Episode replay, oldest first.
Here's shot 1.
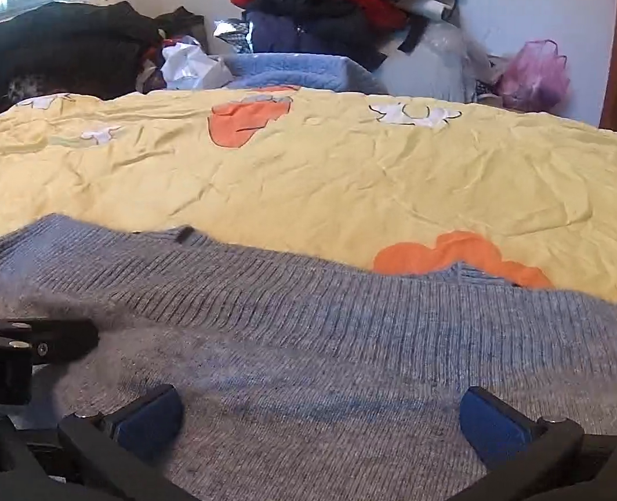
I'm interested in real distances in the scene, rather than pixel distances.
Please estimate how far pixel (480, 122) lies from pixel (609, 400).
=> 36.1 centimetres
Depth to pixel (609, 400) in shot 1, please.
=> 13.0 centimetres
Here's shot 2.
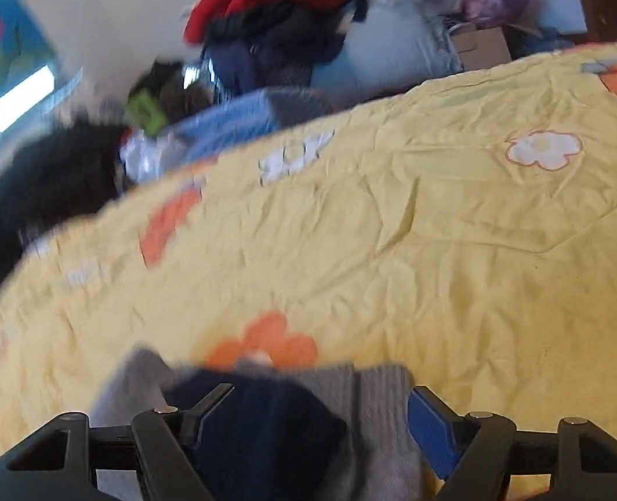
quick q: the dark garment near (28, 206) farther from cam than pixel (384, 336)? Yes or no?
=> Yes
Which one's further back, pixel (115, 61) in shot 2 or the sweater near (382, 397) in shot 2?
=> Pixel (115, 61) in shot 2
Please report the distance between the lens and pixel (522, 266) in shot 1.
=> 21.5 centimetres
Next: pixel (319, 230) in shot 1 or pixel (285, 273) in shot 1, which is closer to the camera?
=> Pixel (285, 273) in shot 1
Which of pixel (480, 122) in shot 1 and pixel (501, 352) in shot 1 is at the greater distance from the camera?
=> Pixel (480, 122) in shot 1
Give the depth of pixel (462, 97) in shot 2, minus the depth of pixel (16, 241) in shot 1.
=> 19.6 centimetres
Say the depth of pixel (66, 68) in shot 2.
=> 219.4 centimetres
